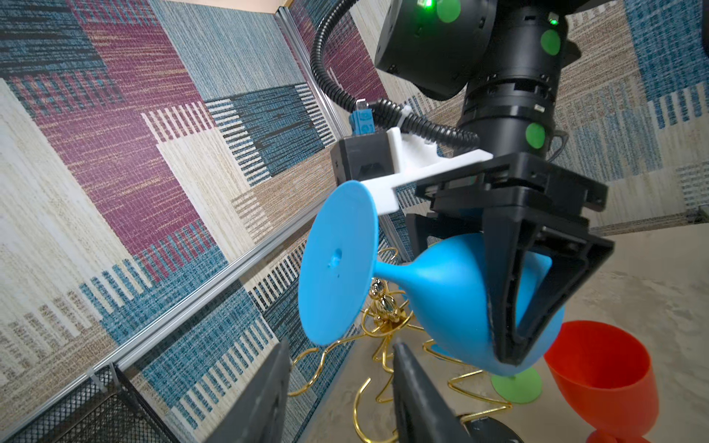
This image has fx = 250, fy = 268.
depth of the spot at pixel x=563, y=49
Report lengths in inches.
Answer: 6.4
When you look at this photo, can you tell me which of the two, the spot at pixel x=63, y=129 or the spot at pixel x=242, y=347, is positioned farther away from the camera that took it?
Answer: spot at pixel x=242, y=347
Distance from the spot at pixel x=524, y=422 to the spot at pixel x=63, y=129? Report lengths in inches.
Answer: 33.5
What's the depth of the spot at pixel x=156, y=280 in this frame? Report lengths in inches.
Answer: 18.2
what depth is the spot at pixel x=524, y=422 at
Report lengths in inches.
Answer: 14.9
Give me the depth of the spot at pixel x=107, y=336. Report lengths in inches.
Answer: 15.8
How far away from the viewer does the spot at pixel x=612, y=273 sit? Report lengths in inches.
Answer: 19.9
